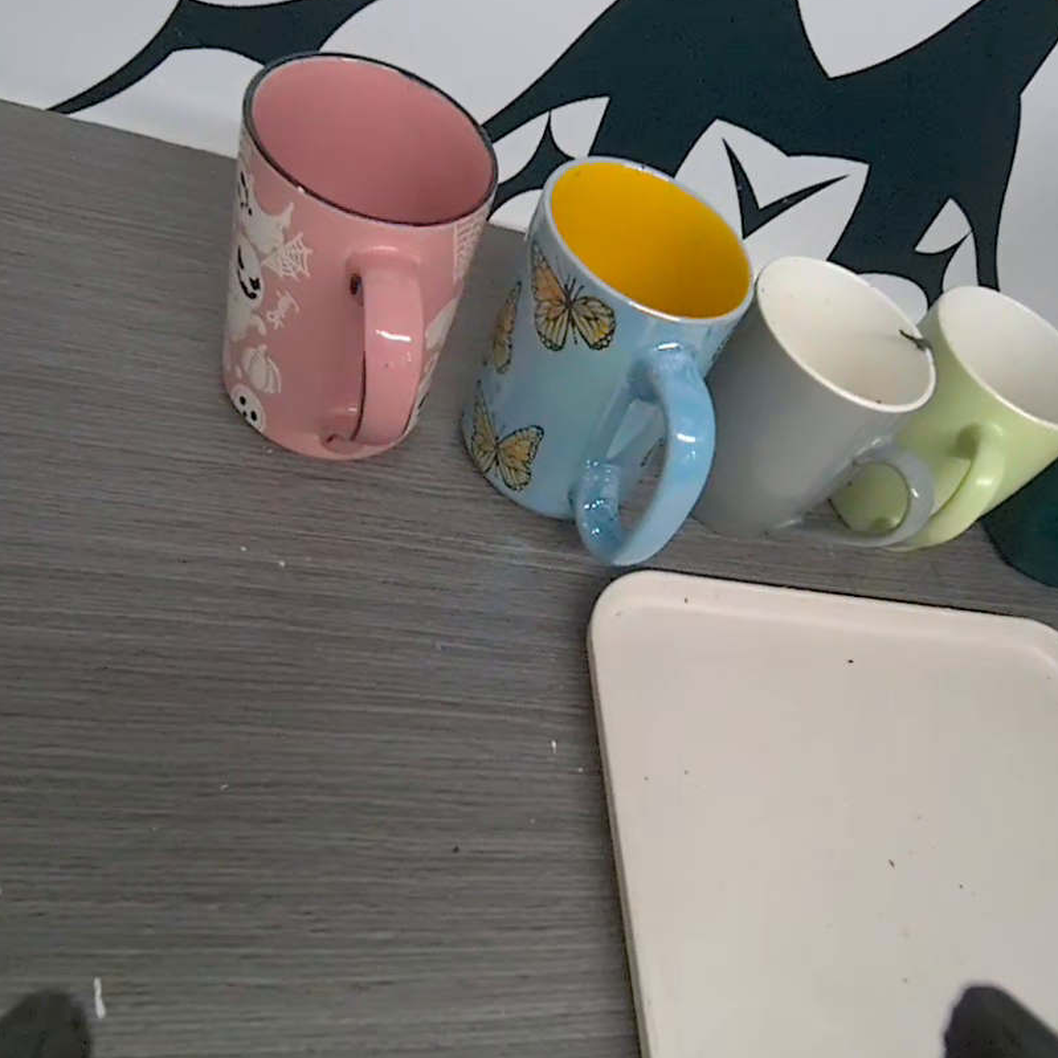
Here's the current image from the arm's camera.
Question: What depth does the camera see the pale green mug near 963,427 at, in cm? Tell me briefly.
Answer: Around 37.6 centimetres.

Question: How wide is the blue mug near 556,465 from the gripper's point of view, in cm? Tell me briefly.
Answer: About 8.5 centimetres.

Question: How much distance separates the camera from the blue mug near 556,465, in cm? Tell me briefly.
Answer: Close to 35.4 centimetres.

Question: I'd like to know the distance between the pale green mug near 963,427 and the blue mug near 556,465. (in cm) Tell me briefly.
Answer: Roughly 17.5 centimetres in a straight line.

